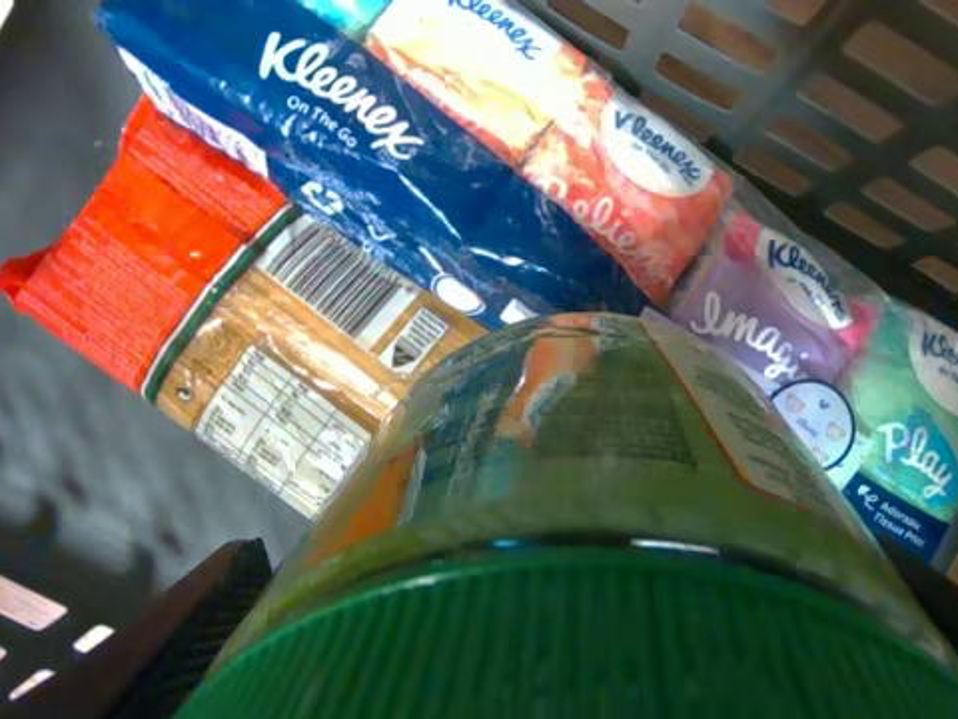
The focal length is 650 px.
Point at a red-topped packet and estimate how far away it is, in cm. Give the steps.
Pixel: (633, 178)
Opposite edges: (547, 130), (703, 242)
Size in the image = √((703 - 547)² + (242 - 130)²) = 192 px
Physical size ≈ 5.5 cm
Distance from the camera = focal length × physical size / size in the image = 650 × 5.5 / 192 = 18.6 cm
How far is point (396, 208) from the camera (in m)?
0.173
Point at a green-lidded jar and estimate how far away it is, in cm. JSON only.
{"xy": [587, 552], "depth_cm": 5.5}
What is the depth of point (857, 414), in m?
0.196
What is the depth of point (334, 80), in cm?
16.7
